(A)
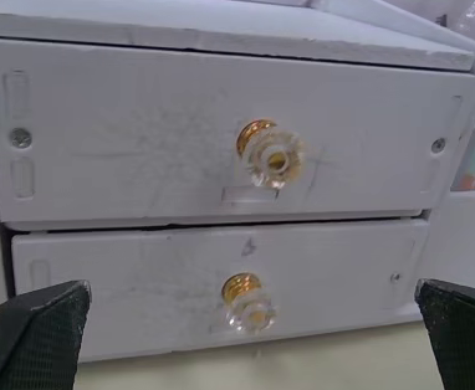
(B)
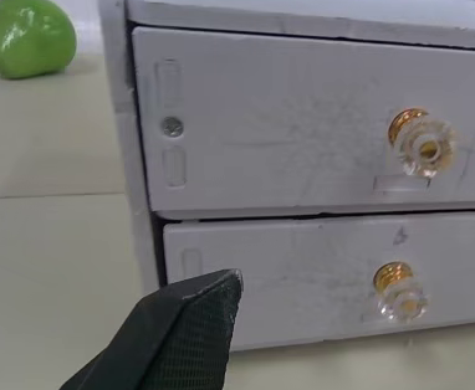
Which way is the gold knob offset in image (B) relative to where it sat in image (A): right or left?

right

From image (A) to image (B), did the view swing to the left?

yes

